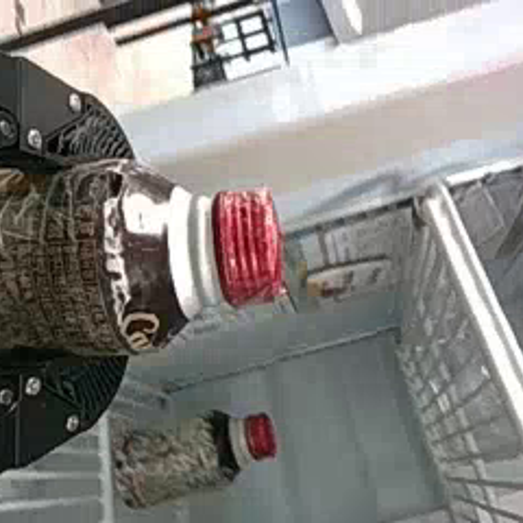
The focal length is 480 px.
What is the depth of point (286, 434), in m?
0.536
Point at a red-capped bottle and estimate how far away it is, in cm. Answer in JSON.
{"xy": [75, 260], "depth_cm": 12.4}
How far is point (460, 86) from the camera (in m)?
0.220
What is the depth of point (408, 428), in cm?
52.1
